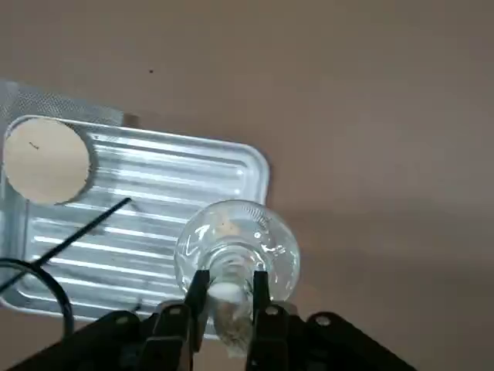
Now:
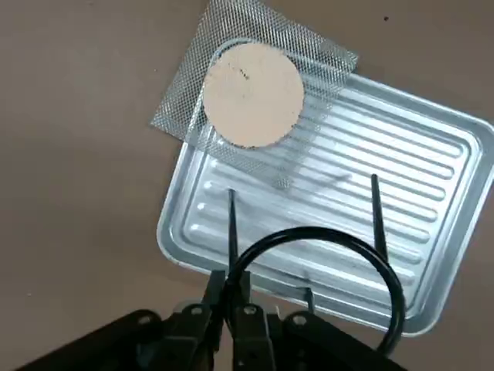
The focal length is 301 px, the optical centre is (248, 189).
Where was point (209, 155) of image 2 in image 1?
[30, 215]
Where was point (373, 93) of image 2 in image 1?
[151, 137]
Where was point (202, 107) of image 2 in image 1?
[6, 179]
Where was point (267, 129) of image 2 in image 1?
[66, 187]
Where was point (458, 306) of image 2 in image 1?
hidden
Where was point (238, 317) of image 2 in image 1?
on the gripper
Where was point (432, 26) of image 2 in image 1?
[192, 68]
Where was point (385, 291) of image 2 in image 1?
hidden
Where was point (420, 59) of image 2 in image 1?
[188, 98]
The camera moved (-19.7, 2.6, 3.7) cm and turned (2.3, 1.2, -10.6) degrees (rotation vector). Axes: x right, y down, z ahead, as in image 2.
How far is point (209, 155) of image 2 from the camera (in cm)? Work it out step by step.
Same point in image 1: (30, 215)
Lens distortion: small
Without the rotation = (30, 215) rotated by (-2.3, -1.2, 10.6) degrees = (18, 186)
Parallax in x = 18 − 209 = -191 px
Pixels from centre = 18 − 248 = -230 px
Depth = (focal length × move right − pixels from centre × move ahead) / parallax = (301 × (-19.7) − (-230) × 3.7) / (-191) = (-5929.7 − (-851)) / (-191) = -5078.7 / (-191) = 26.6 cm
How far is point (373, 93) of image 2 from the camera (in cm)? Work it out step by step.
Same point in image 1: (151, 137)
Lens distortion: small
Without the rotation = (151, 137) rotated by (-2.3, -1.2, 10.6) degrees = (155, 132)
Parallax in x = 155 − 373 = -218 px
Pixels from centre = 155 − 248 = -93 px
Depth = (focal length × move right − pixels from centre × move ahead) / parallax = (301 × (-19.7) − (-93) × 3.7) / (-218) = (-5929.7 − (-344.1)) / (-218) = -5585.6 / (-218) = 25.6 cm
